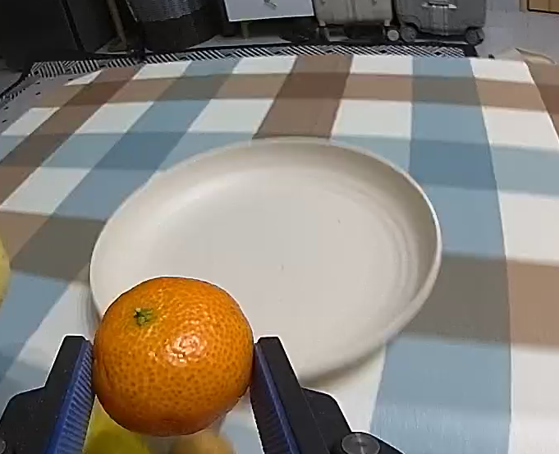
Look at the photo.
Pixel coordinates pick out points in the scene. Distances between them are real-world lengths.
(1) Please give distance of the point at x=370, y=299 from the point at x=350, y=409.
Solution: 6.5 cm.
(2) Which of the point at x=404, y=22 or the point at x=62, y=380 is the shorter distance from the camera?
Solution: The point at x=62, y=380.
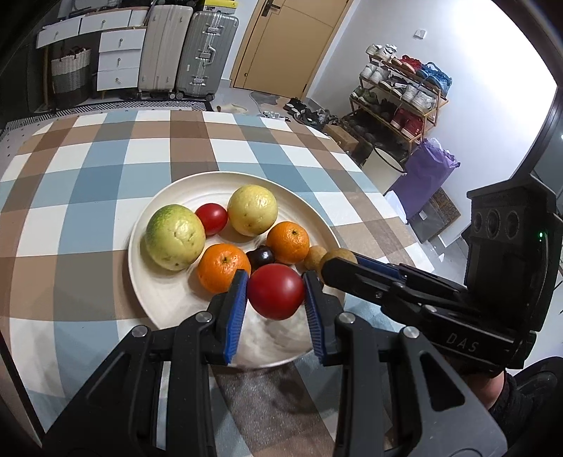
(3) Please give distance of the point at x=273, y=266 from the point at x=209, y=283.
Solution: 6.1 cm.
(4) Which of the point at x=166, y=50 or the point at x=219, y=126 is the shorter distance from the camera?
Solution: The point at x=219, y=126.
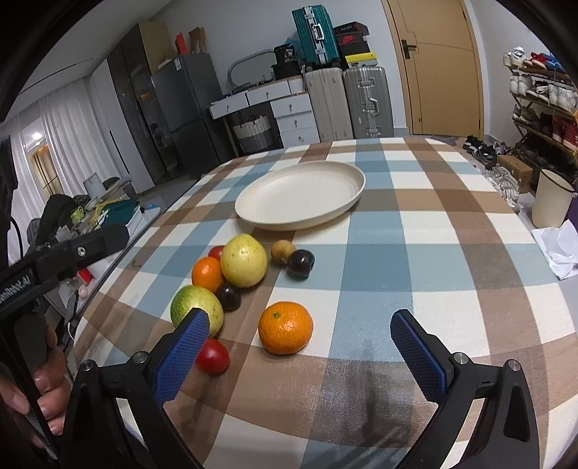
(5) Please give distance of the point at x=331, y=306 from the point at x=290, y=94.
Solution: 194.0 cm.
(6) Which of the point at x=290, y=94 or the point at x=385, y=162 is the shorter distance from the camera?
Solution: The point at x=385, y=162.
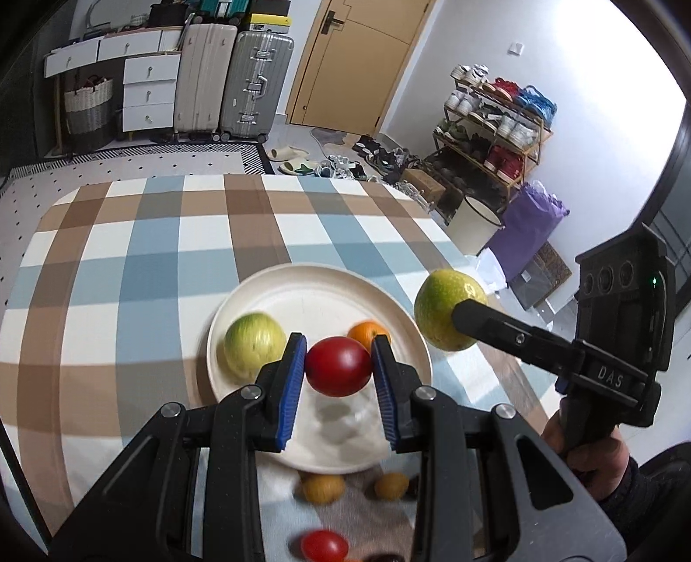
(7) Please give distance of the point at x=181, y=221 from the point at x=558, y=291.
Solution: 171.7 cm.
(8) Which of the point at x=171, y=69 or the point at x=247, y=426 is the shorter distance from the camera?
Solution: The point at x=247, y=426.
